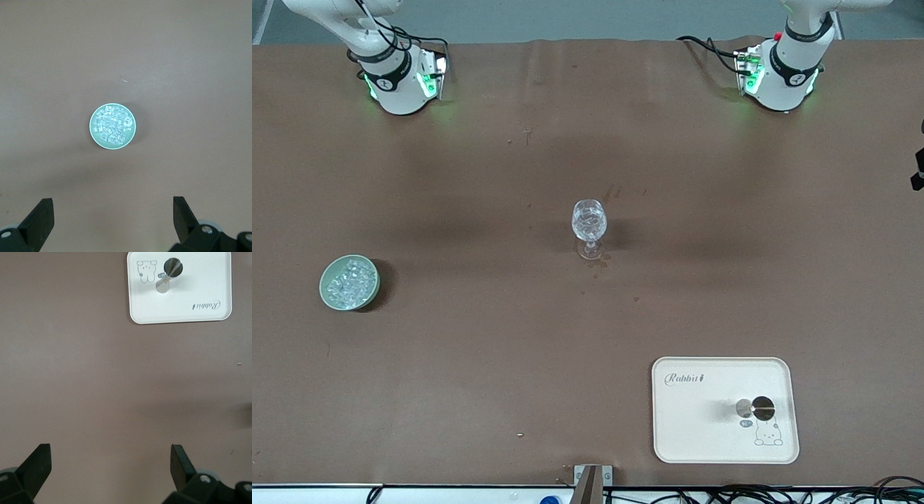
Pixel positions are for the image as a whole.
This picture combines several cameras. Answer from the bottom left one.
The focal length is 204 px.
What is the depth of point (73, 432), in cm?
63.1
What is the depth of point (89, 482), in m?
0.65
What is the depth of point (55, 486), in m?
0.64
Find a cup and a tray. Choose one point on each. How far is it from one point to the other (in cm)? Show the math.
Cup: at (167, 275), depth: about 51.6 cm
Tray: at (206, 284), depth: about 60.9 cm
Difference in the image plane: about 14.1 cm
Depth difference = 60.9 - 51.6 = 9.3 cm
Straight-line distance = sqrt(difference in the image plane^2 + depth difference^2) = sqrt(14.1^2 + 9.3^2) = 16.9 cm
